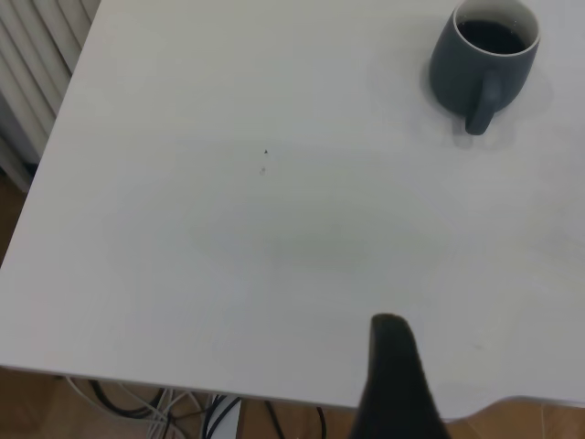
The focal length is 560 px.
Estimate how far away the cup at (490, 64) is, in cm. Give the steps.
True size ≈ 9.0 cm
Edge pixels: (439, 37), (524, 83)
Size in pixels = √((524 - 439)² + (83 - 37)²) = 97 px
Depth = focal length × true size / size in pixels = 560 × 9.0 / 97 = 52.0 cm
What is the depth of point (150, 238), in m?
0.502
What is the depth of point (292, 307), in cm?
47.3
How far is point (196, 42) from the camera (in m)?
0.611
